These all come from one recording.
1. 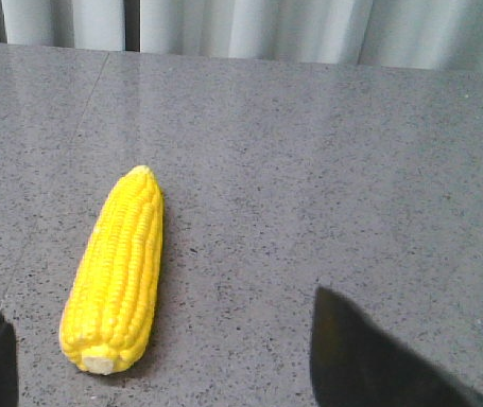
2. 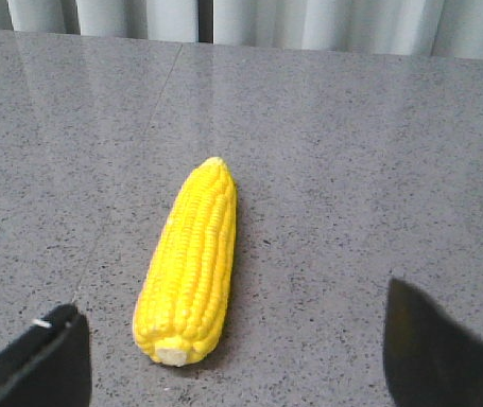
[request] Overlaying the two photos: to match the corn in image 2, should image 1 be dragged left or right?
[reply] right
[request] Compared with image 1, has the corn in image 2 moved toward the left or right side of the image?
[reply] right
